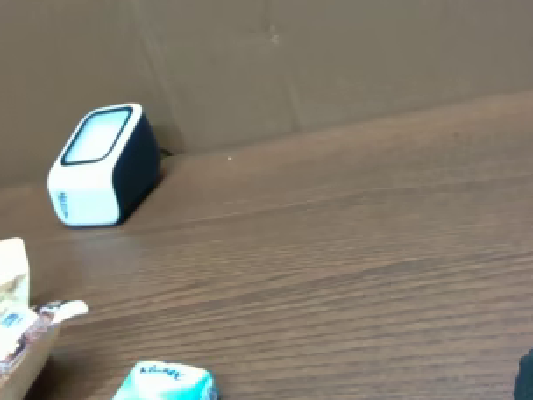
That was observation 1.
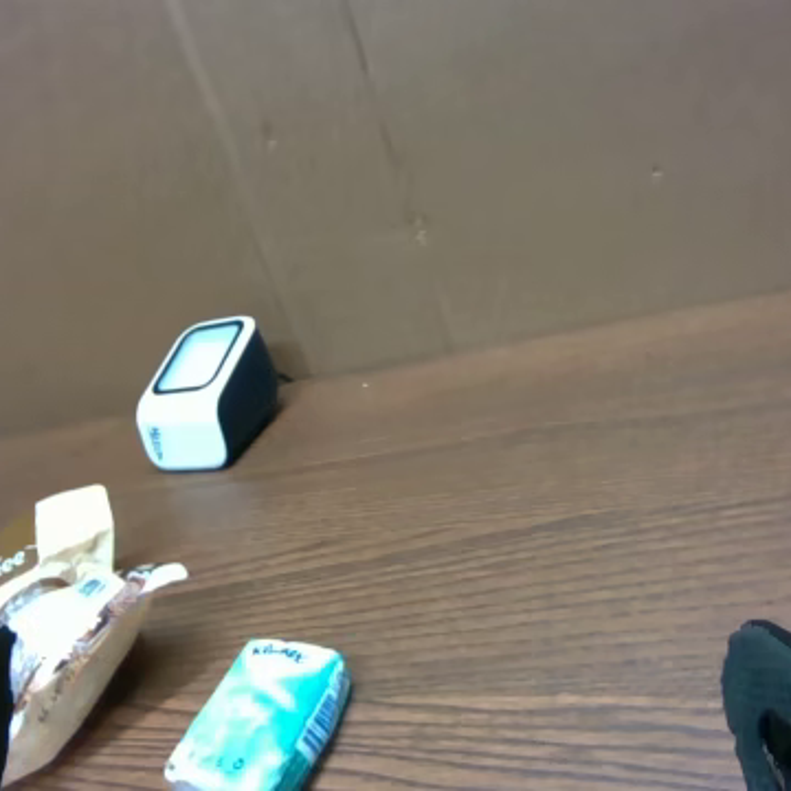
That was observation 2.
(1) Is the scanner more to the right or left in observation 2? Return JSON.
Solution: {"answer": "left"}
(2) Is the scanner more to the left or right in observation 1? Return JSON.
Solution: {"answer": "left"}
